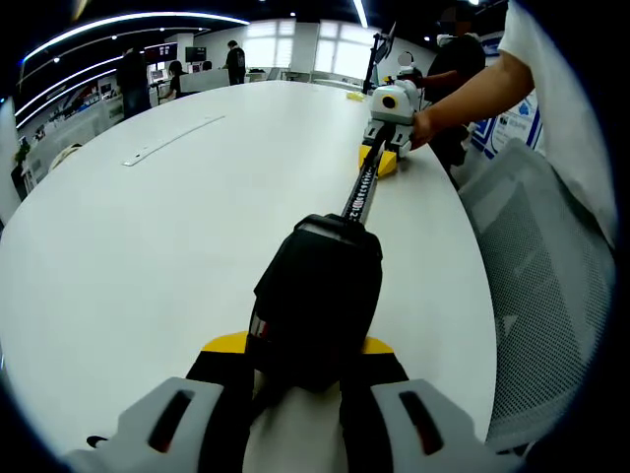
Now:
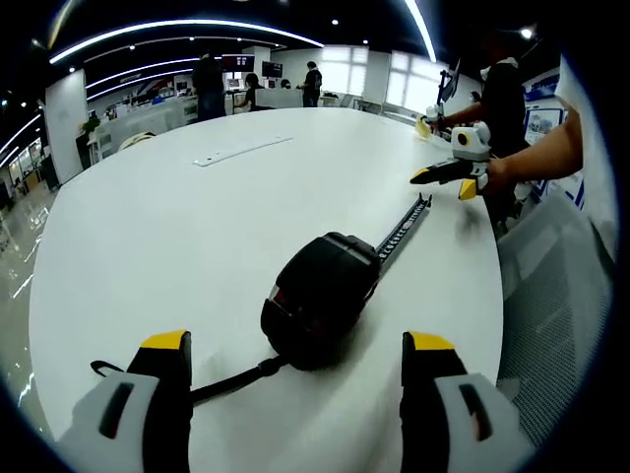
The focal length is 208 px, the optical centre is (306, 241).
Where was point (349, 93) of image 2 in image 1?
[276, 66]
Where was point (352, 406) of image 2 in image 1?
hidden
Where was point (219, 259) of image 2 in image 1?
[168, 273]
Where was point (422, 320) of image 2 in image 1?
[411, 288]
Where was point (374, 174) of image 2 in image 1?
[318, 140]
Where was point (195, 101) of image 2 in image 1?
[120, 101]
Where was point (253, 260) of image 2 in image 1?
[207, 264]
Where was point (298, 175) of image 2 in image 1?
[236, 154]
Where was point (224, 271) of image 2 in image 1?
[178, 286]
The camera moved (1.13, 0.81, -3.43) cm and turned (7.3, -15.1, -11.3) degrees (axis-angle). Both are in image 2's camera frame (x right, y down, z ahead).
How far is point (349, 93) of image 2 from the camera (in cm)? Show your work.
Match in image 1: (276, 66)
Lens distortion: too large to triangulate
Depth ≈ 486.1 cm
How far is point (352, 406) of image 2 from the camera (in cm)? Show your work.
Match in image 1: hidden, so can't triangulate
Depth ≈ 11.0 cm
